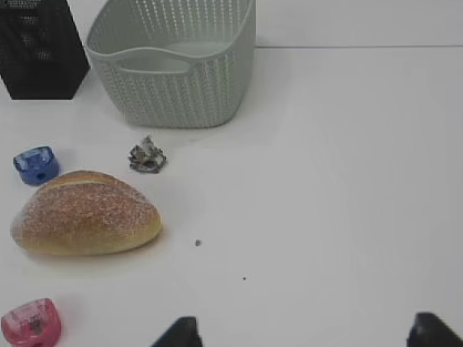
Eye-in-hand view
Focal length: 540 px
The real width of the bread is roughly 6.9 centimetres.
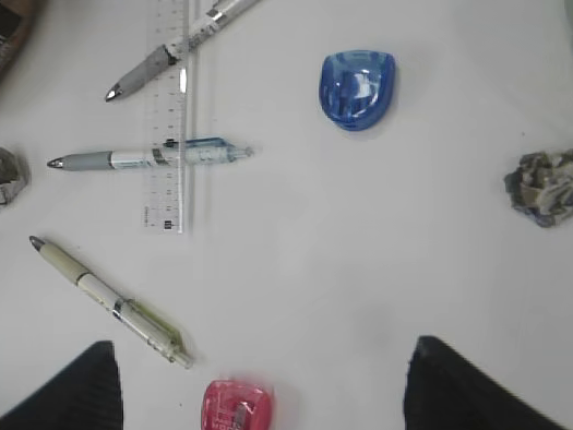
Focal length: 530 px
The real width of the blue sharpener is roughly 3.8 centimetres.
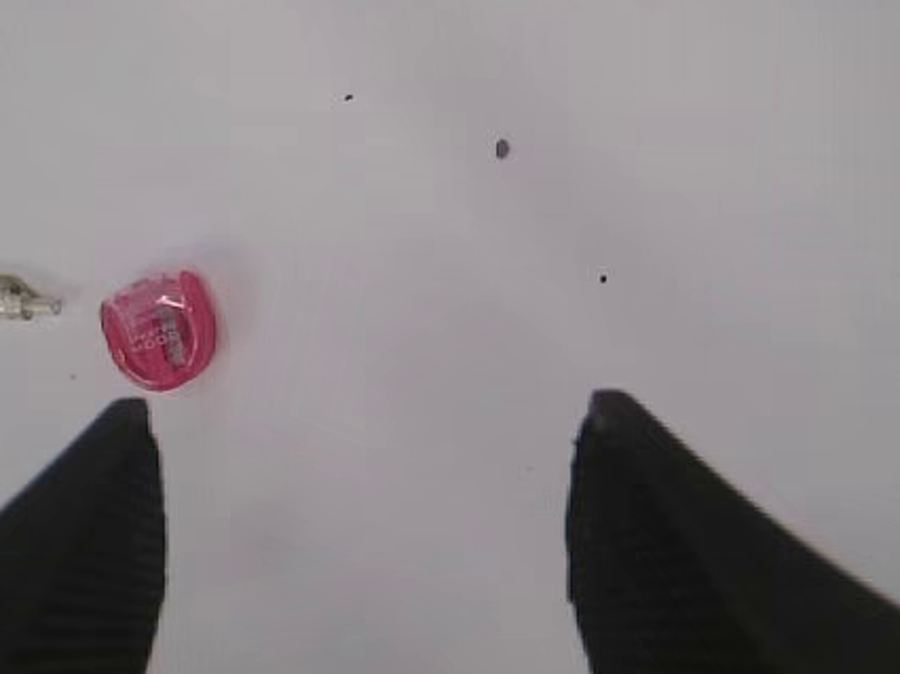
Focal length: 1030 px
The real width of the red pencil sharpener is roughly 3.8 centimetres.
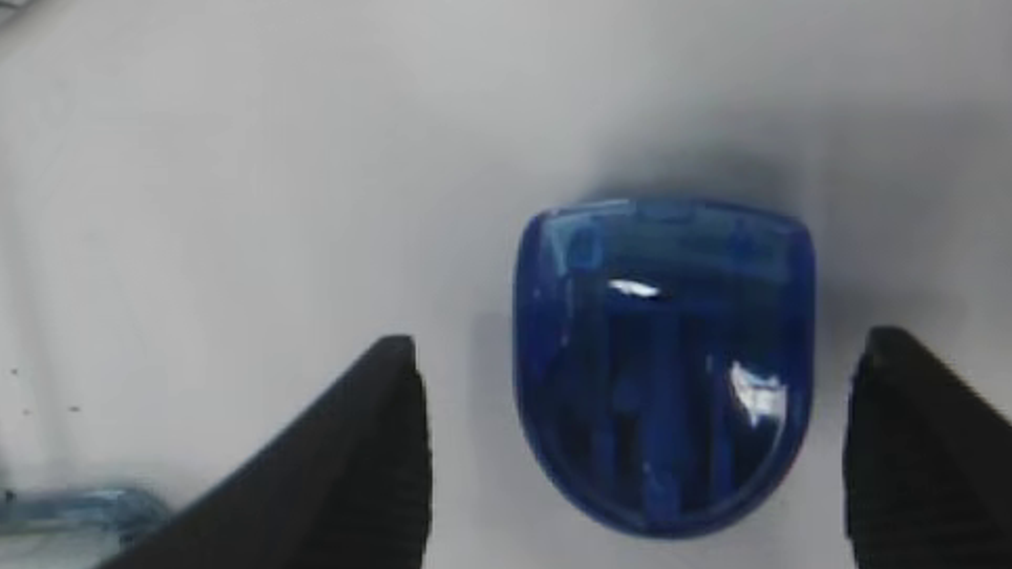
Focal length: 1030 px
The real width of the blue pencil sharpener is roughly 3.6 centimetres.
